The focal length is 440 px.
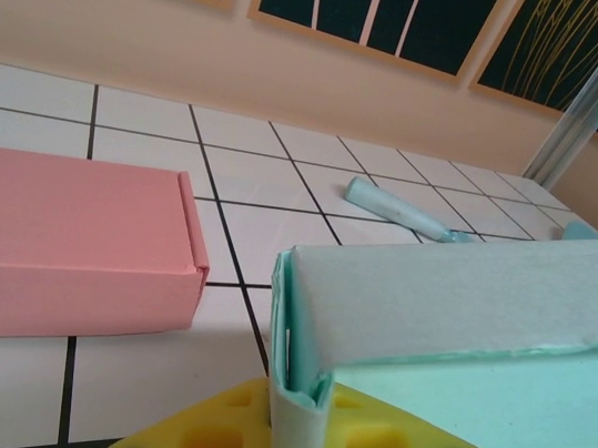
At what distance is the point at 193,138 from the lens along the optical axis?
441mm

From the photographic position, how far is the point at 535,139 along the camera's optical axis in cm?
77.3

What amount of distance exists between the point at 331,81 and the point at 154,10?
23.2 cm

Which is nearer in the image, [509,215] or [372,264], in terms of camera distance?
[372,264]

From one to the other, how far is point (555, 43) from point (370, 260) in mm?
746

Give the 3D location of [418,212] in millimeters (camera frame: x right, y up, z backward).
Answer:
(116, 11, -431)

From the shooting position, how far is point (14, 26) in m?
0.444

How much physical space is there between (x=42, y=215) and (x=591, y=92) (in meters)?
0.825

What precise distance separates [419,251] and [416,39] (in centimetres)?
58.2

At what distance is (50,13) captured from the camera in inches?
17.64

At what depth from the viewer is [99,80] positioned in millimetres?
492

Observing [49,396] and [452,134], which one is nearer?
[49,396]

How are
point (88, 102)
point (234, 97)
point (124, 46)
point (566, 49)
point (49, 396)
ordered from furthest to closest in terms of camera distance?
1. point (566, 49)
2. point (234, 97)
3. point (124, 46)
4. point (88, 102)
5. point (49, 396)

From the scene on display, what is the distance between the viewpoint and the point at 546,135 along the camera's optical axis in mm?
775

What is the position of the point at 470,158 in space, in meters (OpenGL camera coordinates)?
(0.289, 0.111, -0.749)

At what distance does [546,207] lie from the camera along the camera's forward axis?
664 mm

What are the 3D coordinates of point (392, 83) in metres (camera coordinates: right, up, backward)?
(0.129, 0.195, -0.621)

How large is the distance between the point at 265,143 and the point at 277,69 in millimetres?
122

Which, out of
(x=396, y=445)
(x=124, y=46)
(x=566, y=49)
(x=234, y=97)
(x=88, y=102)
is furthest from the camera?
(x=566, y=49)

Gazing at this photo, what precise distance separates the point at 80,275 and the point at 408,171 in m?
0.466

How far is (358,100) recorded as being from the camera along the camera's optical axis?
61.8cm

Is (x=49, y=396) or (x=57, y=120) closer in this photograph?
(x=49, y=396)

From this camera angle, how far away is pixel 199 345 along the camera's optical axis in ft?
0.773
